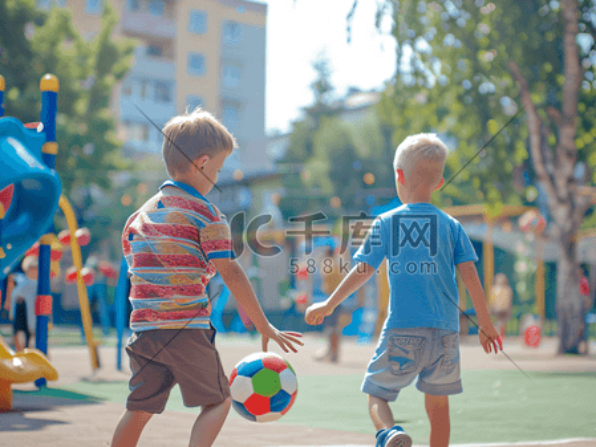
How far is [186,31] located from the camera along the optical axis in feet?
177

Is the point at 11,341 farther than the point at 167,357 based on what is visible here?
Yes

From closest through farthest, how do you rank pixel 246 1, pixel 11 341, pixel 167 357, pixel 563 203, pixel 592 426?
1. pixel 167 357
2. pixel 592 426
3. pixel 563 203
4. pixel 11 341
5. pixel 246 1

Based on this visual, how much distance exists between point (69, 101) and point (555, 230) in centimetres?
1785

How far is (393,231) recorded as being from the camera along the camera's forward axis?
13.1ft

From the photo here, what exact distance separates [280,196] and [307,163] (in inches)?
478

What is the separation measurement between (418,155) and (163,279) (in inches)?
57.9

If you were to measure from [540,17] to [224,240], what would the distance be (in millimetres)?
12649

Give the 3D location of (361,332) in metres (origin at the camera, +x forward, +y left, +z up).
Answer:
(23.13, -1.89, -3.23)

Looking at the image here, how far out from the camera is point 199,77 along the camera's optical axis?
54.2m

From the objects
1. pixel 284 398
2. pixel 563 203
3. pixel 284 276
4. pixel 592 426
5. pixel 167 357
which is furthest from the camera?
pixel 284 276

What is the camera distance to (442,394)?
3.80 meters

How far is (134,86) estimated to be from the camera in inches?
2036

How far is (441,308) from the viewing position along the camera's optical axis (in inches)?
151

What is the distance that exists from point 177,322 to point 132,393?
0.37 meters

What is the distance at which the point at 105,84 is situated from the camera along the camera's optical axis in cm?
2905

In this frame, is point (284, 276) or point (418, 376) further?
point (284, 276)

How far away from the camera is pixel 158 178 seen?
139 ft

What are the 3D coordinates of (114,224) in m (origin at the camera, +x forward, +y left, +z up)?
(38.73, 8.93, -0.07)

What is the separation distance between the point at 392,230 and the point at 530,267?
71.3 feet

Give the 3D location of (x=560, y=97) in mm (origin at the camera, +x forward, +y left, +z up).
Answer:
(15263, -5165, 2478)

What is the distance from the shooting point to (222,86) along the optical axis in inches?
2196

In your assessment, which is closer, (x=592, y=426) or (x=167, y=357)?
(x=167, y=357)
